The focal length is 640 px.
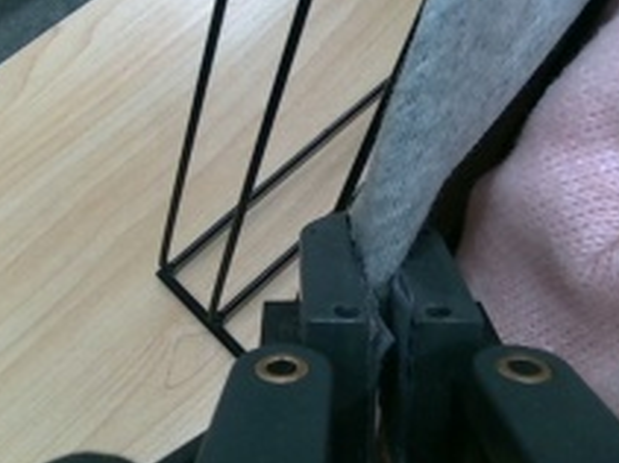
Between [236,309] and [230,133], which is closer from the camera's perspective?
[236,309]

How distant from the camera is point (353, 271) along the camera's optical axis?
92 millimetres

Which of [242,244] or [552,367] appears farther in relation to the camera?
[242,244]

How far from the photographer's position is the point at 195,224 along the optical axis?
26.6 cm

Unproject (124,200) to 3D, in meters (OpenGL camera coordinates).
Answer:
(-0.080, 0.013, -0.273)

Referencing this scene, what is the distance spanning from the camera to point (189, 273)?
0.835ft

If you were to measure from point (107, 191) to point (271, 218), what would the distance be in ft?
0.244

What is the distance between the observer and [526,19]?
0.093 meters

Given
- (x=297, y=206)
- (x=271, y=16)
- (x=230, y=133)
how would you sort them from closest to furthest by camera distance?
(x=297, y=206) < (x=230, y=133) < (x=271, y=16)

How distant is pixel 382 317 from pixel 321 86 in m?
0.220

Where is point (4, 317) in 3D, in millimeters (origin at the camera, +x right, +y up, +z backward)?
(-121, -34, -249)

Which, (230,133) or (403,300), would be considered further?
(230,133)

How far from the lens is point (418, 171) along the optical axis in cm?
9.0

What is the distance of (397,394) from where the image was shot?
0.085 metres

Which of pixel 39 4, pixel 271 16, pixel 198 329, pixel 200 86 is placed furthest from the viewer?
pixel 39 4

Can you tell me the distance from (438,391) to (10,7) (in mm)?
1303

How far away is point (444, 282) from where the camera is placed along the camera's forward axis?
3.49 inches

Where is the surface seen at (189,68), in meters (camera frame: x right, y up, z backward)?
(-0.059, 0.079, -0.308)

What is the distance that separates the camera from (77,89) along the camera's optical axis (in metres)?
0.305

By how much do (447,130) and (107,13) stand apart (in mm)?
288

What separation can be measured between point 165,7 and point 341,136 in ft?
0.410

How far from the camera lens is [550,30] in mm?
98

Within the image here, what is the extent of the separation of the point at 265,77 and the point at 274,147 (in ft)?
0.139
